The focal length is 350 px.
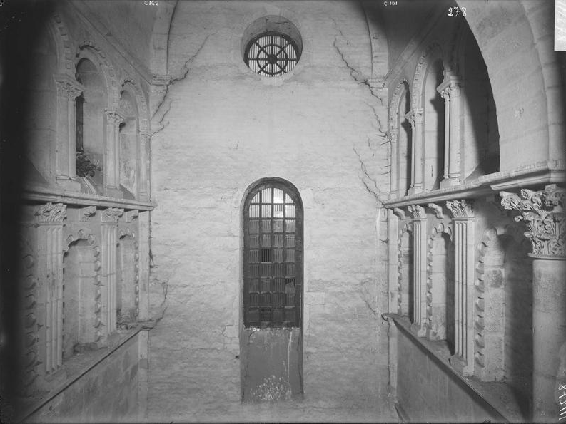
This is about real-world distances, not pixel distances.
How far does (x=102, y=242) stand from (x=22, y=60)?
8.99 ft

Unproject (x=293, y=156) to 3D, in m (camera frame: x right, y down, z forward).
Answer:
(0.23, -1.21, 7.58)

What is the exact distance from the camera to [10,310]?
3.83 meters

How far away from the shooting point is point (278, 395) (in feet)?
24.4

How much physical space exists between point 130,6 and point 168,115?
2072mm

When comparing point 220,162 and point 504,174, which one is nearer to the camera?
point 504,174

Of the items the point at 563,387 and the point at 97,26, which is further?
the point at 97,26

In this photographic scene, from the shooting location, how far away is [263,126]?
24.9 feet

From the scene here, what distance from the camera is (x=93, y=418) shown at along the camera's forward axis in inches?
203

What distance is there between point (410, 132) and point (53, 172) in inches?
241

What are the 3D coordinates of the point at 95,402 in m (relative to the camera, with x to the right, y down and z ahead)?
(-2.82, 2.88, 5.25)

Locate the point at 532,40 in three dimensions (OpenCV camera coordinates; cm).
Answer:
(211, -145, 295)

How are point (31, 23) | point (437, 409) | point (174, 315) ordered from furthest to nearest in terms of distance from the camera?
1. point (174, 315)
2. point (437, 409)
3. point (31, 23)

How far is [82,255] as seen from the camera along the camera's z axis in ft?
17.8

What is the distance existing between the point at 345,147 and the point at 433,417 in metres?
5.15

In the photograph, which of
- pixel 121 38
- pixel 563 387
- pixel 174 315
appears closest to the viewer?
pixel 563 387

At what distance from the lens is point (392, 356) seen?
728 cm

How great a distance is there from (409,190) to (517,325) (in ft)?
9.73

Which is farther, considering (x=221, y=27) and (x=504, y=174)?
(x=221, y=27)

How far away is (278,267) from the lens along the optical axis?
316 inches

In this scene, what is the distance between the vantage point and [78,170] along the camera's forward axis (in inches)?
214

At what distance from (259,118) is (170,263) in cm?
368

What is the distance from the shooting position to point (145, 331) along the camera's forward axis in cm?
731
